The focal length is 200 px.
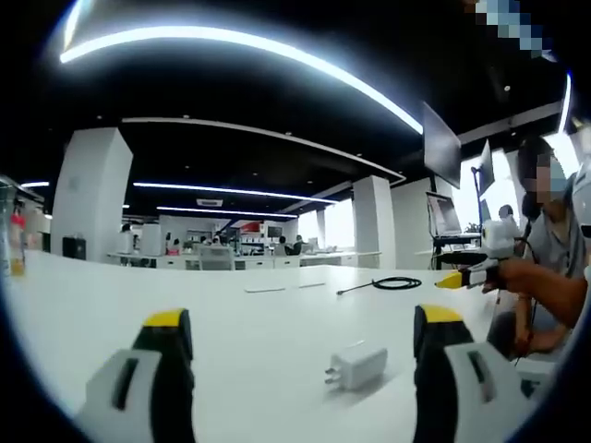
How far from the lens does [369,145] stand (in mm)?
3511

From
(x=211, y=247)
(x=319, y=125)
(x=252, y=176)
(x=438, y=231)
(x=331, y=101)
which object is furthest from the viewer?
(x=252, y=176)

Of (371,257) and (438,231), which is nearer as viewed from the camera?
(438,231)

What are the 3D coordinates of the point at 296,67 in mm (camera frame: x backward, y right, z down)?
(-1806, -24, -1828)

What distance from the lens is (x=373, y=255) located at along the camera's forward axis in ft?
13.844

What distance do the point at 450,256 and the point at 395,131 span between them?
348.9cm

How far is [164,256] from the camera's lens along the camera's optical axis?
1.981 meters

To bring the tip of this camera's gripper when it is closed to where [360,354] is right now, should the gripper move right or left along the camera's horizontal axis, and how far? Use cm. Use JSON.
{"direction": "right", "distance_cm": 5.8}

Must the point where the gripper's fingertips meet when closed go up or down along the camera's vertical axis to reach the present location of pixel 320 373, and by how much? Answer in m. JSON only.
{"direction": "down", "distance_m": 0.113}

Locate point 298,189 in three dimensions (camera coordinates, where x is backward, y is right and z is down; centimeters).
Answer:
(-568.1, -0.4, -90.3)

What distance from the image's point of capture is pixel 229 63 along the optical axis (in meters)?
1.588

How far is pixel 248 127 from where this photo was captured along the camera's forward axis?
107.26 inches

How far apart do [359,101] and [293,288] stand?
2812mm

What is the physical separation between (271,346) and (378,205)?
475.0 cm

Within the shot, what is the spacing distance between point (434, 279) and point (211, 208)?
21.295 feet

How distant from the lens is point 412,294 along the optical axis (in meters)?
0.411

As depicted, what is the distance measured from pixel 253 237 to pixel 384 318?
614.6 centimetres

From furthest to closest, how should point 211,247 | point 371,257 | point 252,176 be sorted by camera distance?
point 252,176 > point 371,257 > point 211,247

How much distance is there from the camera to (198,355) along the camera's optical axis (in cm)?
17.5

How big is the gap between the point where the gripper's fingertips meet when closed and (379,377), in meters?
0.135

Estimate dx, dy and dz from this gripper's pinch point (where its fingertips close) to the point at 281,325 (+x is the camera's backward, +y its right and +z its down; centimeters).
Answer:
(-18.5, -2.9, 13.6)

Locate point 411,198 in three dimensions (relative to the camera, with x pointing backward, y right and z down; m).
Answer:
(-4.830, 3.181, -0.608)

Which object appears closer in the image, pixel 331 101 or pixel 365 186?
pixel 331 101

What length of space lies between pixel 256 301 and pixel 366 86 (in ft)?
7.518

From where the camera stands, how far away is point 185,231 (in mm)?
5800

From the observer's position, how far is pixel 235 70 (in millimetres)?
1718
